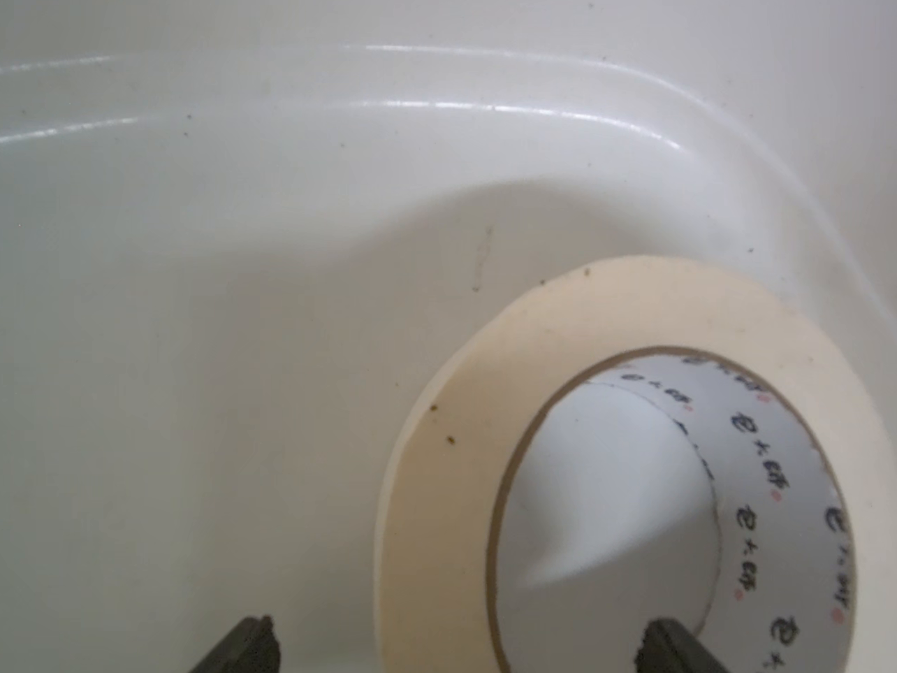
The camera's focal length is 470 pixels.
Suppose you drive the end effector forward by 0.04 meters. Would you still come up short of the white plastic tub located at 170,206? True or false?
True.

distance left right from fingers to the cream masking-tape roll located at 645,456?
Right 0.051 meters.

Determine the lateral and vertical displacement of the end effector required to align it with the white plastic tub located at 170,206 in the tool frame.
Left 0.069 meters; up 0.072 meters.

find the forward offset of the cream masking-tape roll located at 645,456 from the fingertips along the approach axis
0.044 meters.

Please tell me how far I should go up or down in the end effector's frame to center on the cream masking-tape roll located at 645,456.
Up 0.012 meters.

